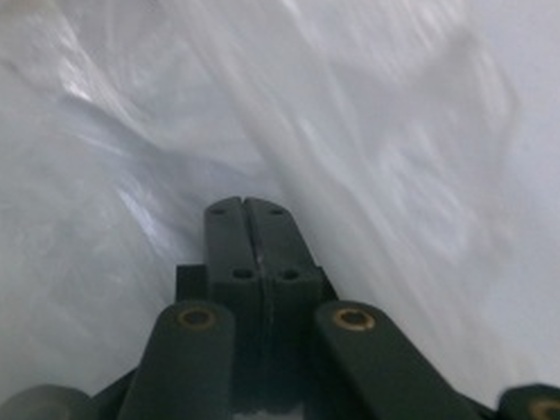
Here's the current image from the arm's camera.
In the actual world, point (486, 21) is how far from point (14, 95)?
12.6 centimeters
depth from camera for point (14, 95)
10.7 centimeters
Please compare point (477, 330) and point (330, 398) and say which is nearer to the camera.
point (330, 398)
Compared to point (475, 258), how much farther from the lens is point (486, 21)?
2.5 centimeters
